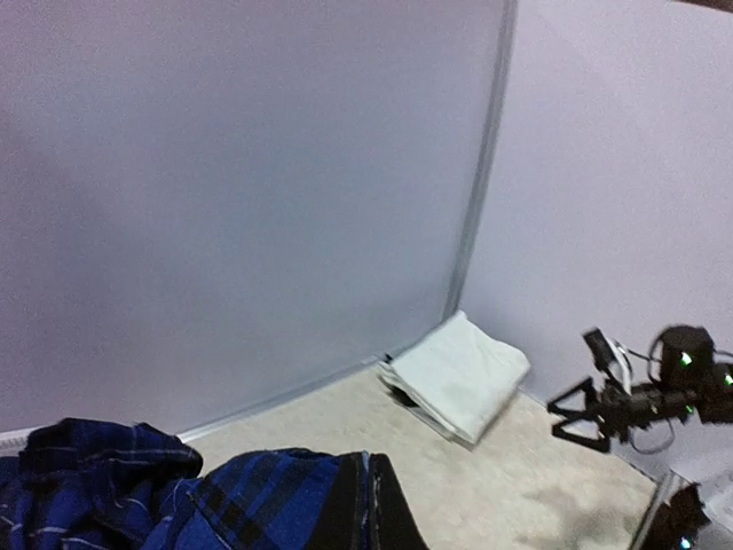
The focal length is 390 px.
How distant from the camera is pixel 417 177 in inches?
31.04

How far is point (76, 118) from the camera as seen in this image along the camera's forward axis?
1.185 ft

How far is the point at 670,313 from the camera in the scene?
2.011ft

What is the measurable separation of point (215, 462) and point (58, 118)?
59.8 cm

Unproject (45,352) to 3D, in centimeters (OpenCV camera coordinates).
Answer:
(-47.3, 12.3, 43.6)

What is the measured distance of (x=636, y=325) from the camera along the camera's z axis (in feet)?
2.223

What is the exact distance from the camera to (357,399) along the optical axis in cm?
80.8

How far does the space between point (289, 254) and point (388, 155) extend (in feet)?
0.864

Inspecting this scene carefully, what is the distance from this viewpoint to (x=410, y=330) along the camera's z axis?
3.331 feet

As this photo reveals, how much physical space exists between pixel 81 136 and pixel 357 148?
1.460 feet

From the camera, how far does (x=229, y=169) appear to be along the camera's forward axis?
0.530 metres

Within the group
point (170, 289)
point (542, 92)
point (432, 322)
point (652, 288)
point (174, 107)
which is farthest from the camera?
point (432, 322)

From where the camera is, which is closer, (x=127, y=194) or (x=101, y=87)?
(x=101, y=87)

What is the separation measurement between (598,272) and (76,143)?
946 millimetres

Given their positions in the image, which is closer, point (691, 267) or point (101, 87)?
point (101, 87)

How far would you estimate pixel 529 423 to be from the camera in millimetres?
780

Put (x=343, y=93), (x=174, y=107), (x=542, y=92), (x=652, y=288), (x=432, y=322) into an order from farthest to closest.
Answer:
1. (x=432, y=322)
2. (x=542, y=92)
3. (x=652, y=288)
4. (x=343, y=93)
5. (x=174, y=107)

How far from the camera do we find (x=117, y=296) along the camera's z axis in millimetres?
491

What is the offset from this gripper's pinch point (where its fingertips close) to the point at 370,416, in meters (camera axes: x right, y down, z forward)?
(0.013, 0.251, 0.677)

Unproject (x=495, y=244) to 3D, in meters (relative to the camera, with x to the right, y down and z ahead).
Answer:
(0.331, -0.063, 0.945)

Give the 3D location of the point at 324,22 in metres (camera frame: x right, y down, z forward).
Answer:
(-0.060, -0.378, 0.513)

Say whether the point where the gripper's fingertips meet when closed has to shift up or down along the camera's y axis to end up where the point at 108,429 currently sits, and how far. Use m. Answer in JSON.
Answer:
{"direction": "down", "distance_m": 0.082}

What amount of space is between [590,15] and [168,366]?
1.063m

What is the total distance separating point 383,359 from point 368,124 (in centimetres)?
56.1

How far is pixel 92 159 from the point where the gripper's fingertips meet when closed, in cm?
49.7

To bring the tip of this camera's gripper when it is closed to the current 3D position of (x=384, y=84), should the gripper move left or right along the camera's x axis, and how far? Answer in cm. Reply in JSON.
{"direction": "right", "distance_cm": 3.6}

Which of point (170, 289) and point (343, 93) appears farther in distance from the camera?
point (343, 93)
